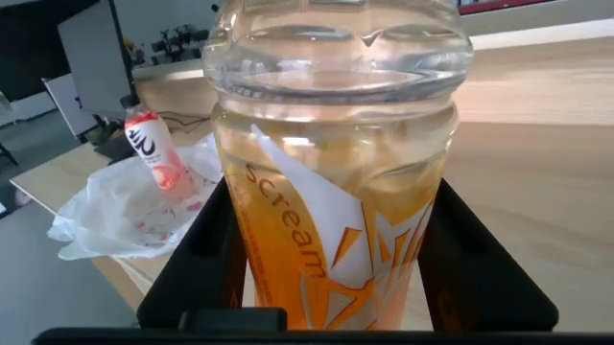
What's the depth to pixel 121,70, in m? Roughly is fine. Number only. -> 0.76
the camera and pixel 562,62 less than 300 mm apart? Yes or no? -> no
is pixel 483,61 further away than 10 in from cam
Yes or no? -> yes
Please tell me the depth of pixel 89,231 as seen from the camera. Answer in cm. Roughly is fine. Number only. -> 49
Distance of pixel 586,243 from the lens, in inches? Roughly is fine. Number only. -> 11
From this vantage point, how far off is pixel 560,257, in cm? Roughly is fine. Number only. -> 28
